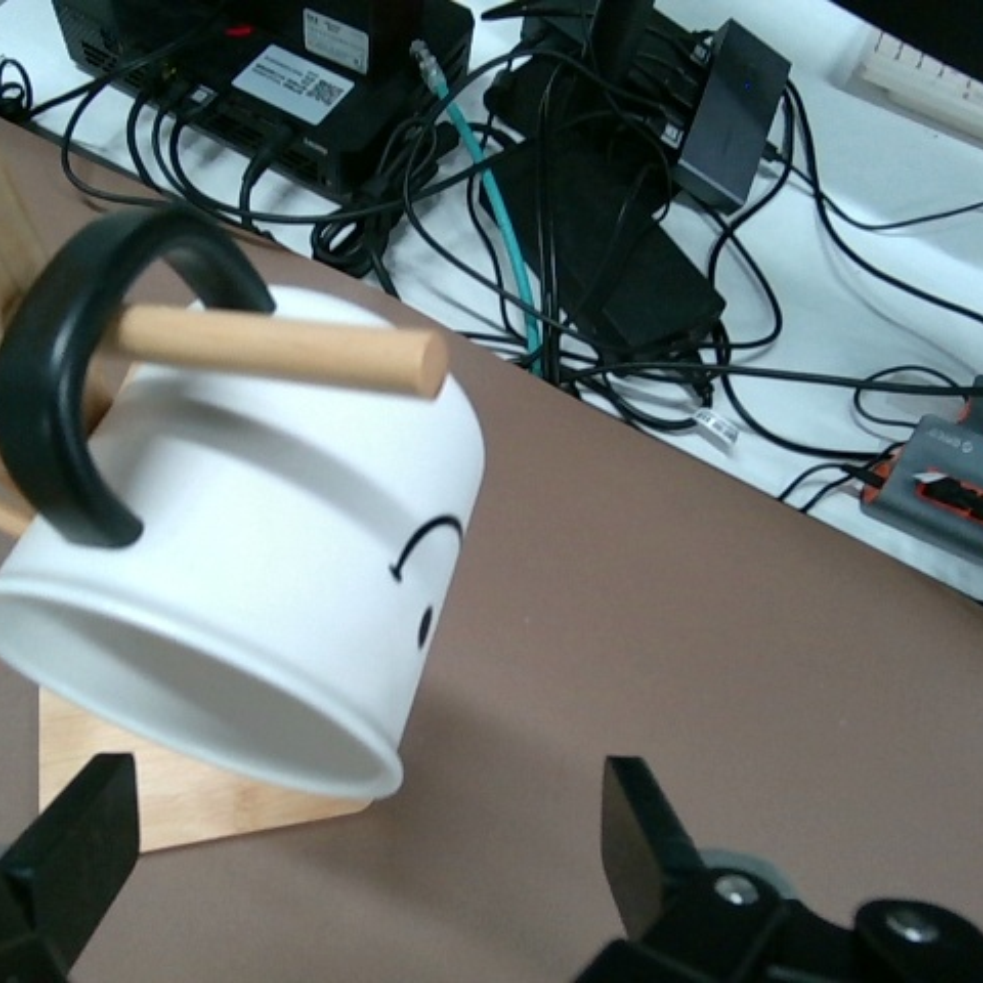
### Does the white cup at pixel (x=257, y=635) appear on the left or right relative to the tool tip?
left

### In the gripper's own coordinates, how far up or down is the white cup at pixel (x=257, y=635) from its approach axis? Answer in millimeters. Leave out the unit. Positive means up.
+42

